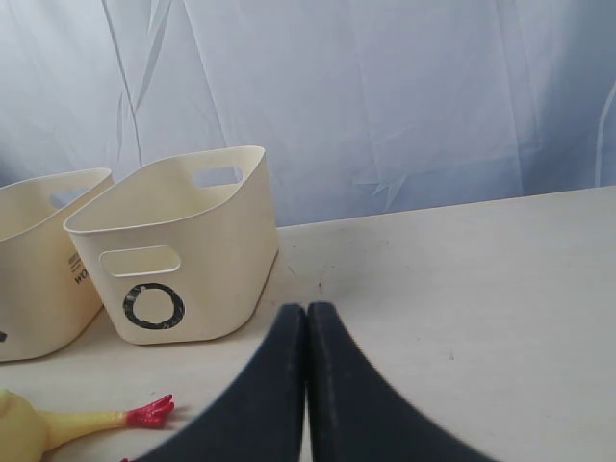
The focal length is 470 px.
**Question:** Let me know the depth of point (151, 85). Answer in centimeters. Round it.
**Answer:** 81

**Question:** Determine the additional camera distance of point (432, 92) over point (100, 188). Answer in centimeters. Round it.
**Answer:** 15

**Question:** I need to know which is nearer the camera, point (258, 199) or point (291, 228).
**Answer:** point (258, 199)

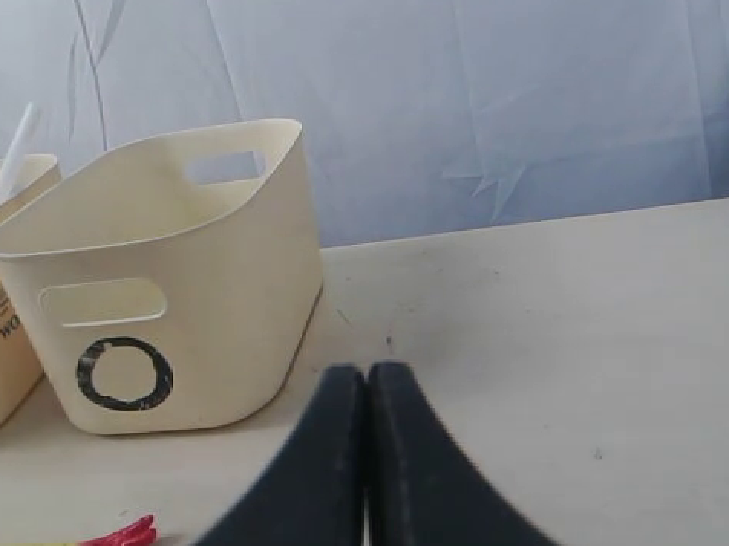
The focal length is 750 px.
**Question:** Let me know the depth of point (207, 251). Answer in centimeters. Round it.
**Answer:** 44

**Question:** Determine the additional camera distance of point (599, 302) over point (559, 412). Answer in centimeters. Round it.
**Answer:** 10

**Question:** I need to know which is nearer the camera, point (728, 283) or point (354, 8).
**Answer:** point (728, 283)

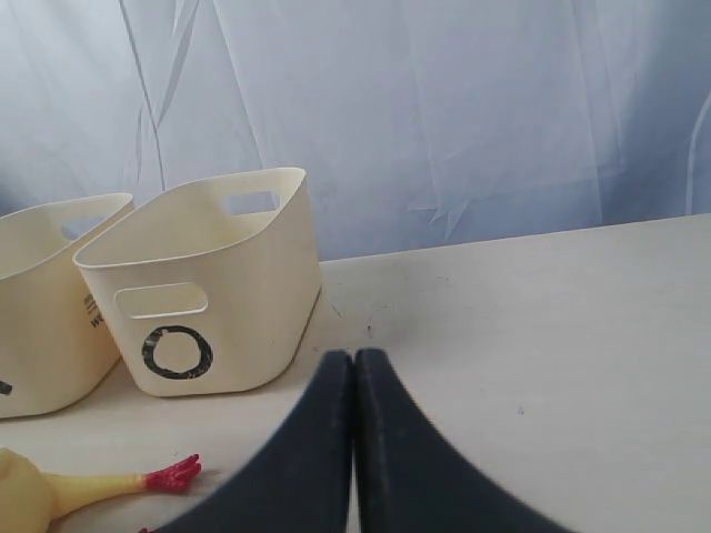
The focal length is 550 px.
**Question:** Let me know the depth of point (152, 123). Answer in centimeters. Round it.
**Answer:** 84

**Question:** Determine the additional camera distance of point (573, 170) over point (256, 501). Answer in centimeters. Round it.
**Answer:** 71

**Question:** I need to know which is nearer the camera, point (624, 76) or point (194, 428).
**Answer:** point (194, 428)

